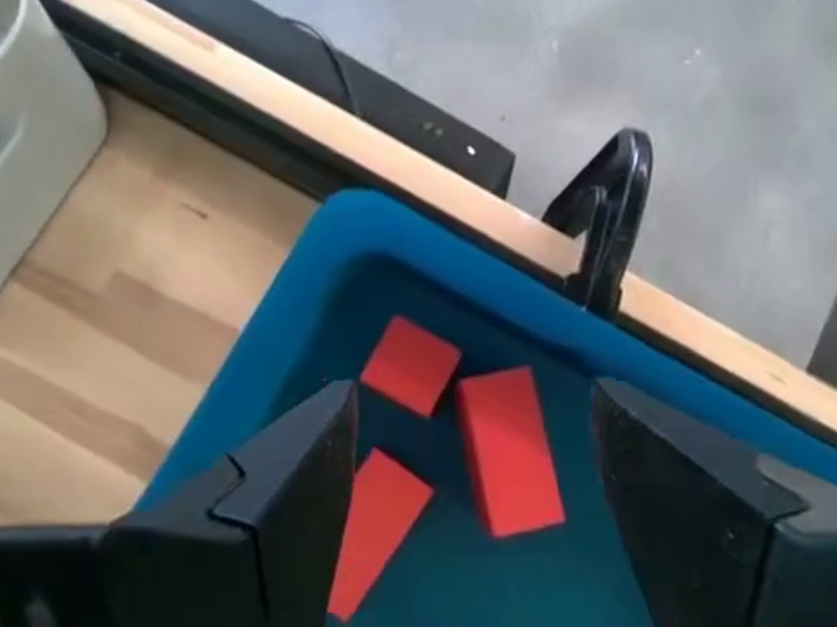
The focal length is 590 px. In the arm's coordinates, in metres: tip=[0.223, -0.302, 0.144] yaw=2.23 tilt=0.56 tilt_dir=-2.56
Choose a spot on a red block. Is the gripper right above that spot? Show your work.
Red block: at (511, 464)
Spot straight below the gripper: (436, 412)
Offset right in the image ≈ 0.029 m
Offset up in the image ≈ -0.020 m
Image right, in the arm's axes = (cos(yaw), sin(yaw)) = (cos(2.23), sin(2.23)) = (-0.612, 0.790)
Image up, in the arm's axes = (-sin(yaw), cos(yaw)) = (-0.790, -0.612)
Move = offset right × image right + offset up × image up = 0.029 × (-0.612, 0.790) + (-0.020) × (-0.790, -0.612) = (-0.002, 0.035) m
Goal = tip + move = (0.223, -0.302) + (-0.002, 0.035) = (0.221, -0.267) m
Distance to move = √((-0.002)² + 0.035²) = 0.035 m
Lined up (within 0.02 m)? 0.035 ≥ 0.02, so no
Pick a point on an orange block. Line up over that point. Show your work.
Orange block: at (410, 365)
Spot straight below the gripper: (436, 412)
Offset right in the image ≈ -0.011 m
Offset up in the image ≈ 0.019 m
Image right, in the arm's axes = (cos(yaw), sin(yaw)) = (cos(2.23), sin(2.23)) = (-0.612, 0.790)
Image up, in the arm's axes = (-sin(yaw), cos(yaw)) = (-0.790, -0.612)
Move = offset right × image right + offset up × image up = -0.011 × (-0.612, 0.790) + 0.019 × (-0.790, -0.612) = (-0.008, -0.020) m
Goal = tip + move = (0.223, -0.302) + (-0.008, -0.020) = (0.215, -0.322) m
Distance to move = √((-0.008)² + (-0.020)²) = 0.022 m
Lined up before the move (within 0.02 m)? 0.022 ≥ 0.02, so no
